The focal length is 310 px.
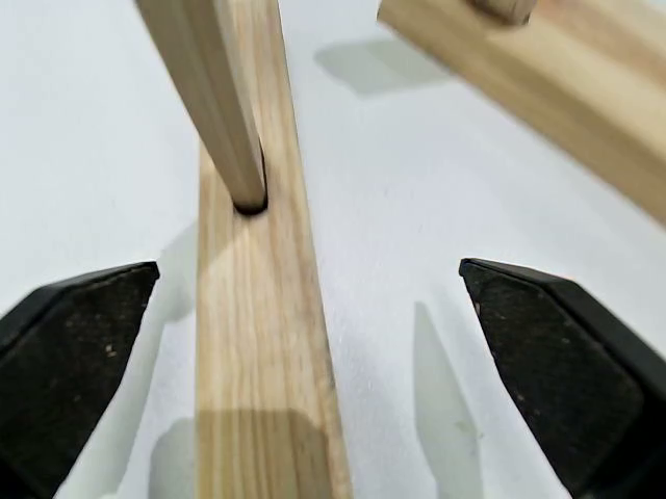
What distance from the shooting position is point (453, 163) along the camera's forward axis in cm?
15.6

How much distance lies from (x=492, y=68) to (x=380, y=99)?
0.063 m

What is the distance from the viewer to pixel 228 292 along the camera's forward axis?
0.088 m

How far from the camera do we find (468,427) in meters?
0.105

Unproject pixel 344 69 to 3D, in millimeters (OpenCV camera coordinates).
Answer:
(8, -106, 173)

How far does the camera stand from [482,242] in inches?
5.37

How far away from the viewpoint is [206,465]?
2.98 inches

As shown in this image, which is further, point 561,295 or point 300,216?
point 300,216

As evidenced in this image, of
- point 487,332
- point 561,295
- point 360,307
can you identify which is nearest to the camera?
point 561,295

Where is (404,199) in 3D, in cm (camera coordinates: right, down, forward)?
(3.4, -2.9, 14.5)

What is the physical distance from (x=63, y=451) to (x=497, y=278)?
103 millimetres

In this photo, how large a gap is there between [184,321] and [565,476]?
0.365ft

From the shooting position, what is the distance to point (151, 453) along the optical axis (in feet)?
0.307

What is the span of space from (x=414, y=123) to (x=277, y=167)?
8.8 cm

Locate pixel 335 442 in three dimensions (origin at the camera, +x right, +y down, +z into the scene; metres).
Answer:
(0.001, 0.044, 0.076)

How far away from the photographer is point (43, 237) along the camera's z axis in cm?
11.7

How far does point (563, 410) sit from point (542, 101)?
0.539 feet

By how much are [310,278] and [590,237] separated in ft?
0.447

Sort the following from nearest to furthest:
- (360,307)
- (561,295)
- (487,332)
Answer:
(561,295) → (487,332) → (360,307)

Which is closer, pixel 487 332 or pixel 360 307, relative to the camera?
pixel 487 332

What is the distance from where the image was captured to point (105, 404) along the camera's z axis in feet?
0.246

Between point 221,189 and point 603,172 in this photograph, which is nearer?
point 221,189

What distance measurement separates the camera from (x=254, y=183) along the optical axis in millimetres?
88
